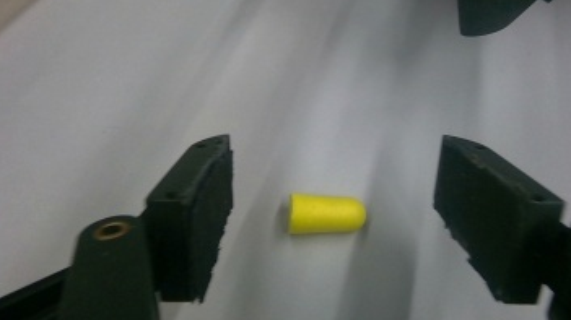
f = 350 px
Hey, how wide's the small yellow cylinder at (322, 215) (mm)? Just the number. 10
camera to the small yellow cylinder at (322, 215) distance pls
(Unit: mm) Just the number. 105
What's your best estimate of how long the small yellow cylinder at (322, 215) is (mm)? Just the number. 23
